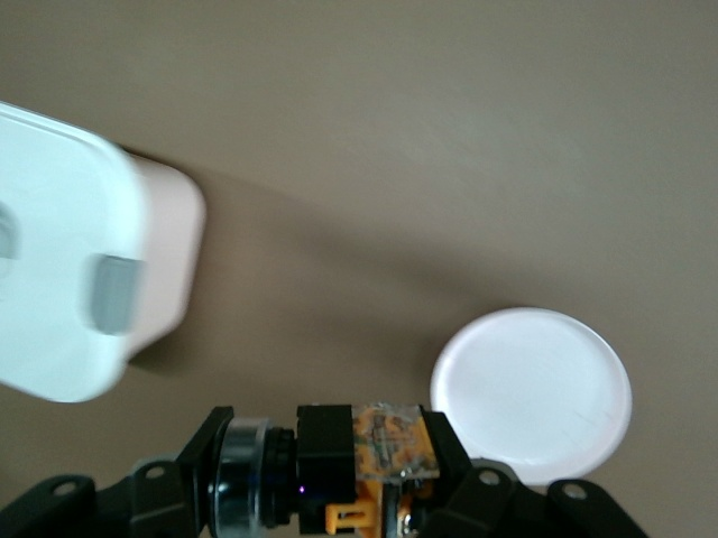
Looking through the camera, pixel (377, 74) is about 42.4 centimetres away.
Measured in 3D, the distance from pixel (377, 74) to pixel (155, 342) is 40.2 centimetres.
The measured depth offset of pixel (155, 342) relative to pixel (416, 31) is 12.0 centimetres.
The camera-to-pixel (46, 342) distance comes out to 36.8 centimetres.
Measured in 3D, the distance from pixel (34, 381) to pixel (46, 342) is 4.2 centimetres.
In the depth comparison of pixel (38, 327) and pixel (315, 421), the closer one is pixel (315, 421).
